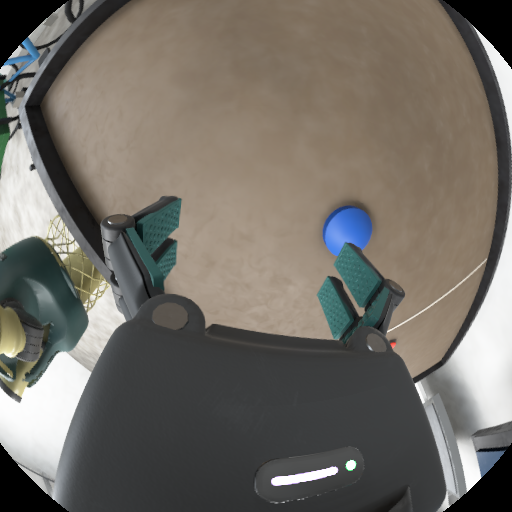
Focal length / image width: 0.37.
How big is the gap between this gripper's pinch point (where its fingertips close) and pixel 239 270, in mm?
217

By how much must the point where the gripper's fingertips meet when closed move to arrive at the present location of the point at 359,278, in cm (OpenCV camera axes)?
(6.0, 1.6, -2.8)

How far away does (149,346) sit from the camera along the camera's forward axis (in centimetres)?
2.8

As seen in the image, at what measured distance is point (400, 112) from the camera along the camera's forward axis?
0.612ft

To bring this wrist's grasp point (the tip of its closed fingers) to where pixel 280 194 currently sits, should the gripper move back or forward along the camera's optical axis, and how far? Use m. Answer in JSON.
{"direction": "forward", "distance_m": 0.143}

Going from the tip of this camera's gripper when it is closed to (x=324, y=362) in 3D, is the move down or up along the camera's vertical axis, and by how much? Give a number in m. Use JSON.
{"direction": "down", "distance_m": 0.025}

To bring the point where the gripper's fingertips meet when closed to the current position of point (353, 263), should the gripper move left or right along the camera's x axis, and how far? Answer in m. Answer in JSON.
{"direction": "right", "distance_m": 0.060}

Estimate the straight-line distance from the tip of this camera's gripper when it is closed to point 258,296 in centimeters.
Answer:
25.9

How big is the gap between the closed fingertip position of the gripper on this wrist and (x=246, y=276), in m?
0.22

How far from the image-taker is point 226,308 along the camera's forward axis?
392 mm

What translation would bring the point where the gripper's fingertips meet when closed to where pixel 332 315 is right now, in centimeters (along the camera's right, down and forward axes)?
(5.1, 4.3, -1.0)

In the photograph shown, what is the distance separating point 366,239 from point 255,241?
0.605 feet

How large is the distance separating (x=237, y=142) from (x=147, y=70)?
8.04 inches

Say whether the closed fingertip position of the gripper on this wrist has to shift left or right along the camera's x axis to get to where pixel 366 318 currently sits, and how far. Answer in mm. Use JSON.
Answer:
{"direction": "right", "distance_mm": 41}

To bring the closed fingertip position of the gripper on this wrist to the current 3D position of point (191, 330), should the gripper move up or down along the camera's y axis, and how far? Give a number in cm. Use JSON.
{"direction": "down", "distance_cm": 1.8}

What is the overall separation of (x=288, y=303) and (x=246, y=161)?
0.28 meters

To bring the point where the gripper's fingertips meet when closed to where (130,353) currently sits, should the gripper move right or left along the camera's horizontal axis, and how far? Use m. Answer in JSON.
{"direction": "left", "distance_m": 0.023}

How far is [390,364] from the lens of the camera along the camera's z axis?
1.41 inches

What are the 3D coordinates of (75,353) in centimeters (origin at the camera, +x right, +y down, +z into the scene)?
(-412.6, 222.9, 254.3)

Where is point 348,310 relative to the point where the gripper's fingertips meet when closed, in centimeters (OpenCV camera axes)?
(5.7, 3.7, -2.2)
